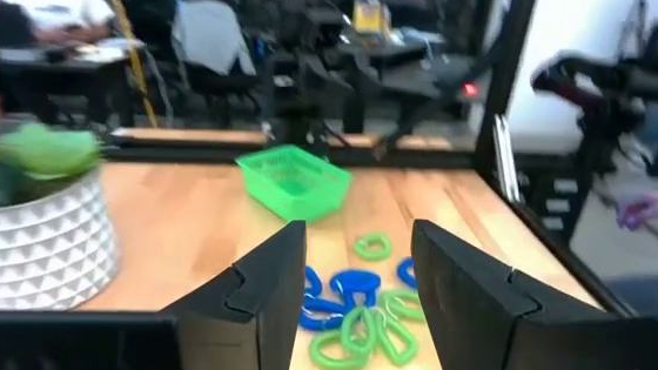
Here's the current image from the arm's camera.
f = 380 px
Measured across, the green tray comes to 6.8 inches.
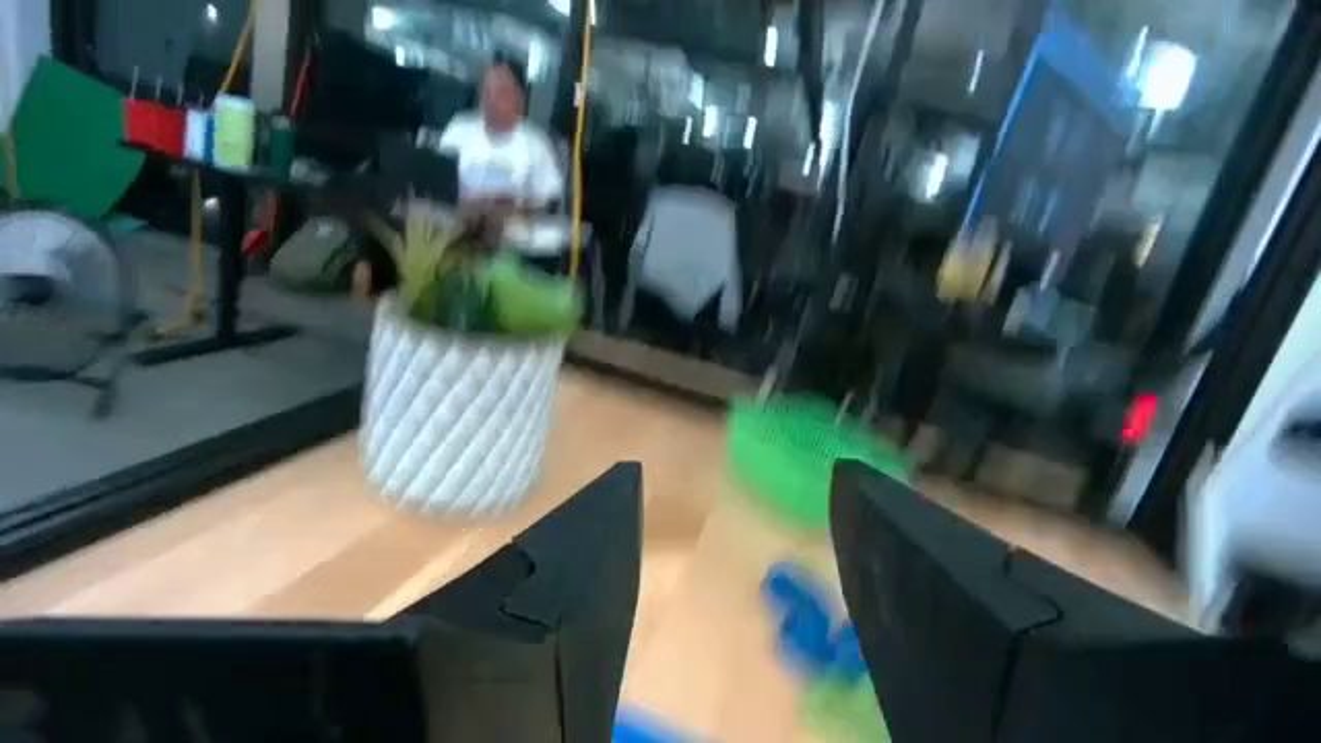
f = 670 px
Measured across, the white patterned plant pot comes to 5.0 inches.
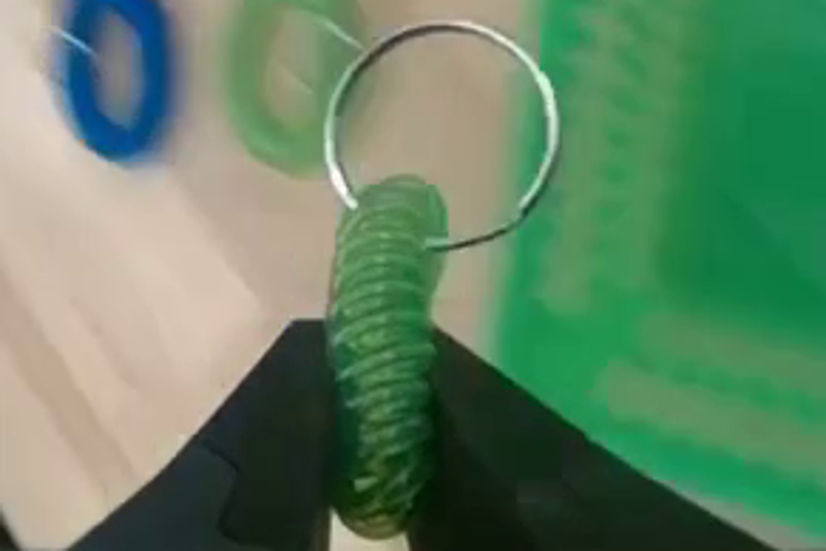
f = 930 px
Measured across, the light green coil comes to 0.4 inches.
